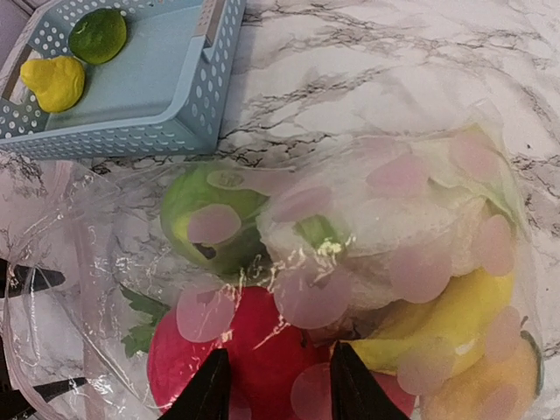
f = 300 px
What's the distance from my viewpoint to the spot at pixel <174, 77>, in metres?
0.27
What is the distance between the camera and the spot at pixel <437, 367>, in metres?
0.11
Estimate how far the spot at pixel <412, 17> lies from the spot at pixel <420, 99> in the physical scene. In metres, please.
0.10
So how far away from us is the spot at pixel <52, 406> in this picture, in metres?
0.23
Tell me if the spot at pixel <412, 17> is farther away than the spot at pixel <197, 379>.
Yes.
